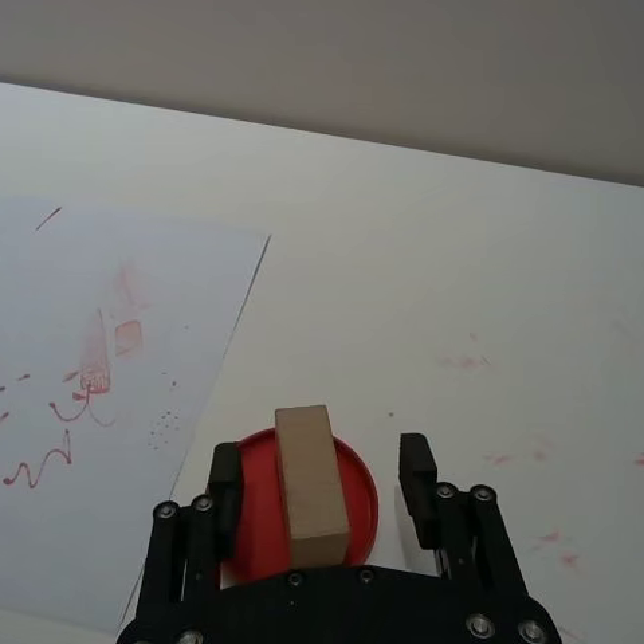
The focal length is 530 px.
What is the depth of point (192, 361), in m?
0.243
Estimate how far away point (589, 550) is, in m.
0.203
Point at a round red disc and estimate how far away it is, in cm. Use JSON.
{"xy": [360, 505], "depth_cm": 18.9}
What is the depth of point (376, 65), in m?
0.343
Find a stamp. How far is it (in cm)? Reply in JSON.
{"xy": [311, 483], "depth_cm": 15.4}
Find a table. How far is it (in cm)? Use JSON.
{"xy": [522, 309], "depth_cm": 27.7}
